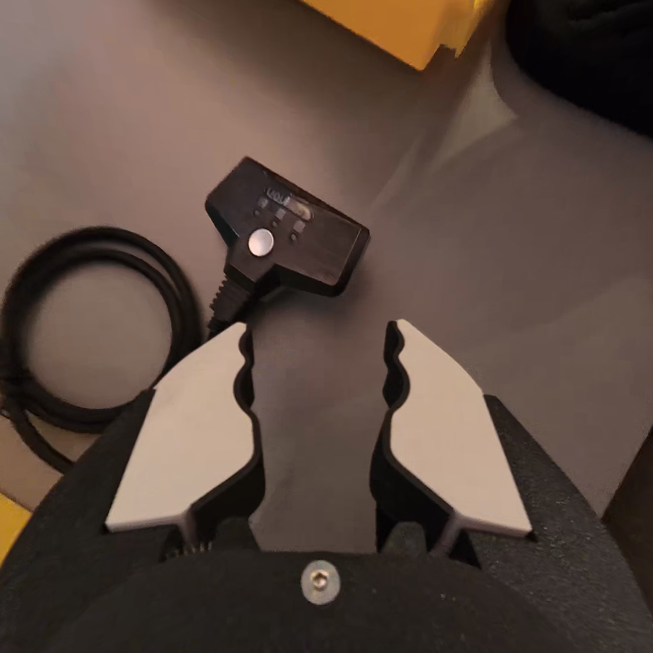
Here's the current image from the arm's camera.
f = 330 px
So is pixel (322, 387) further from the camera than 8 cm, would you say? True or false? true
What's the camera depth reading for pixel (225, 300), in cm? 18.8 cm
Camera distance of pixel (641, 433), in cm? 19.0 cm
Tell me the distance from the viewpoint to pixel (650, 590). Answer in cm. 20.0 cm
